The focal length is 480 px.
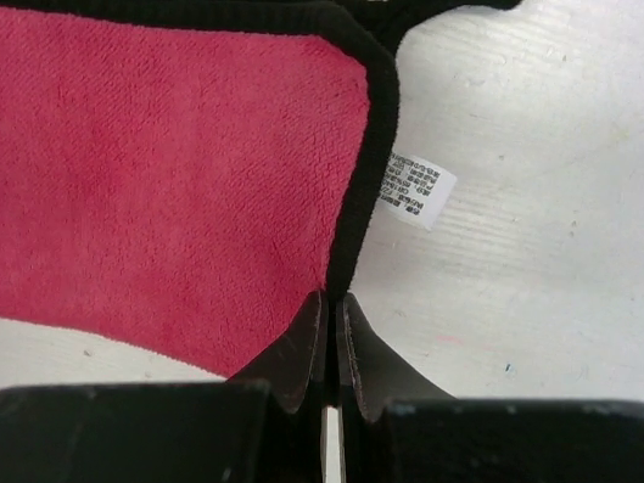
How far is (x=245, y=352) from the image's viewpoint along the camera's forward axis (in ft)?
0.694

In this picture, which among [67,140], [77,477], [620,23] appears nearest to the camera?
[77,477]

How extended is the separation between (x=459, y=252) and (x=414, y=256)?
0.020 m

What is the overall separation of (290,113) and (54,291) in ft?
0.447

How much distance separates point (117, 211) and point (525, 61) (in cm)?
17.5

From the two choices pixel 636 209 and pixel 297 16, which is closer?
pixel 297 16

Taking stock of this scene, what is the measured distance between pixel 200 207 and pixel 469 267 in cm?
12.0

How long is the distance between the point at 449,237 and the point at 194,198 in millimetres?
110

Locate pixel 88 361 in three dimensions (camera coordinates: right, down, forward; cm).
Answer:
(-12.0, 6.2, 24.8)

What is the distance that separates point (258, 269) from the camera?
20.1 centimetres

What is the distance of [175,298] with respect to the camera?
0.699 feet

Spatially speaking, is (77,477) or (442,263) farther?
(442,263)

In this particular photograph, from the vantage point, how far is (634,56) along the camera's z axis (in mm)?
176

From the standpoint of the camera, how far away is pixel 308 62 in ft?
0.585

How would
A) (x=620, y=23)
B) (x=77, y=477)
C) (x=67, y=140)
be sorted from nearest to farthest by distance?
(x=77, y=477), (x=620, y=23), (x=67, y=140)

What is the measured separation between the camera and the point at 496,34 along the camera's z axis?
17.7cm

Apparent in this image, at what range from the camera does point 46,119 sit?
0.193m

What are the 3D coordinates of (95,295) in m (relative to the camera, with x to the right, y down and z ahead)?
(-0.102, 0.024, 0.218)

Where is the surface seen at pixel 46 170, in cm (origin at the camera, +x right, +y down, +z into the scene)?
(-11.4, -2.9, 20.1)

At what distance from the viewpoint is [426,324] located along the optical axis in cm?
22.6

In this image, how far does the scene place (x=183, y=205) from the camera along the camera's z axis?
0.657 feet

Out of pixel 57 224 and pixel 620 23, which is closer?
pixel 620 23

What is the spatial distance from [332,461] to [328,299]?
0.139 ft
